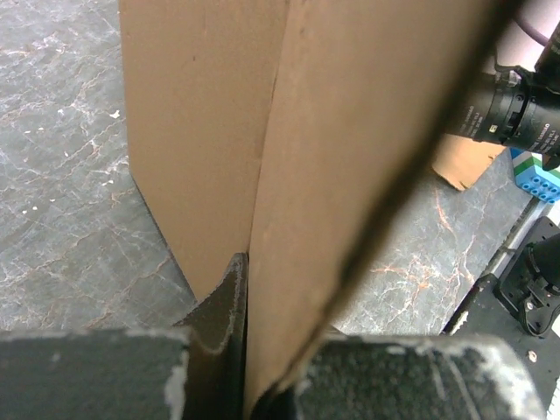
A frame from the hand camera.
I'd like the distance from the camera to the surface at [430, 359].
roughly 1.3 in
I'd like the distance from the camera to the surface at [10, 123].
roughly 11.7 in
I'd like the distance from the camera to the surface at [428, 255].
roughly 16.7 in
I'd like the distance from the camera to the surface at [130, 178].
roughly 12.5 in
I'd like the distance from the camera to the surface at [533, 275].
roughly 18.2 in
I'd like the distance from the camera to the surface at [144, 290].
roughly 10.9 in
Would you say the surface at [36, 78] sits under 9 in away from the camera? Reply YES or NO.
NO
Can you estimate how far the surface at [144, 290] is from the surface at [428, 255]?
roughly 11.9 in
